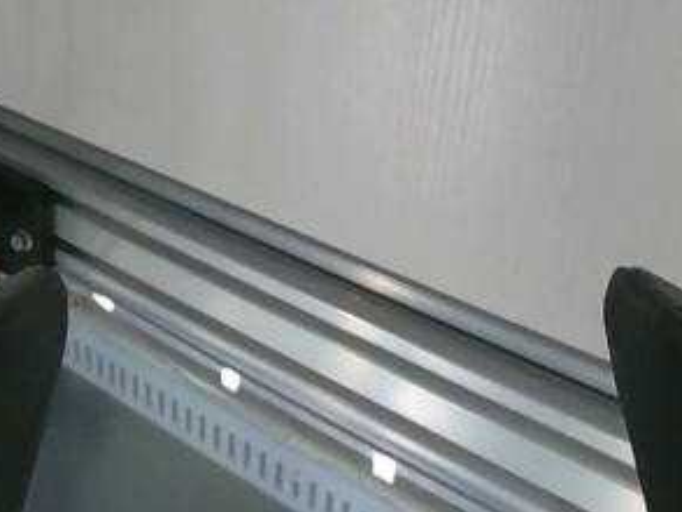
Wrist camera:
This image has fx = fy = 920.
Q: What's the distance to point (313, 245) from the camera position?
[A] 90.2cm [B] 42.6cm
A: B
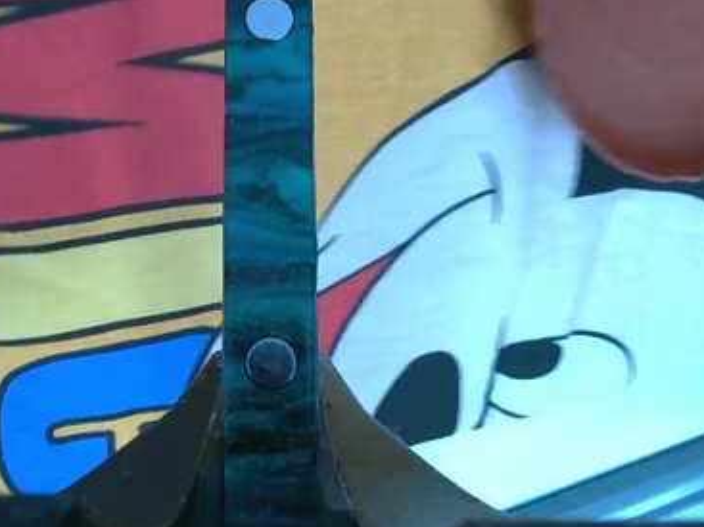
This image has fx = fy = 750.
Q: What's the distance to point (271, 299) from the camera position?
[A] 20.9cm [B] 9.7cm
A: B
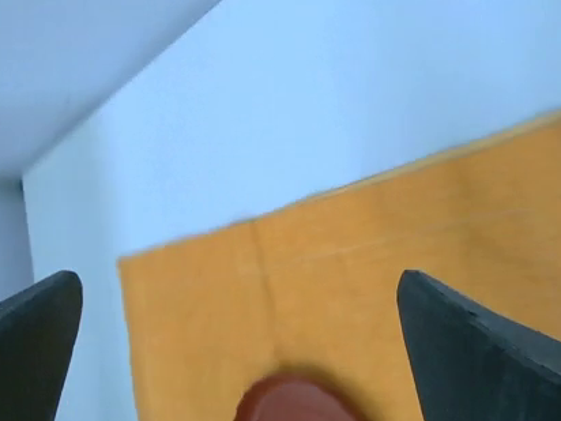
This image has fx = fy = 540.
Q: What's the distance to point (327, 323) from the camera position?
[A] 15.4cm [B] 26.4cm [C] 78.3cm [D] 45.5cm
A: D
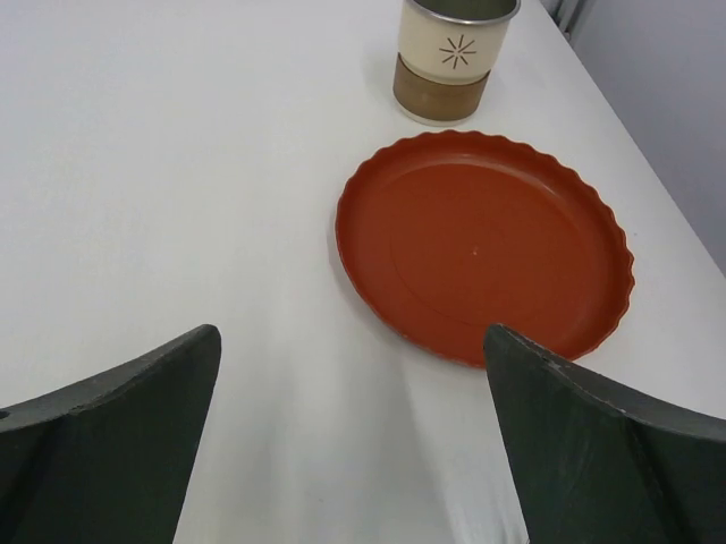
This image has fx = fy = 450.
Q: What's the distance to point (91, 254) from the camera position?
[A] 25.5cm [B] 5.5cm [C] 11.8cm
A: A
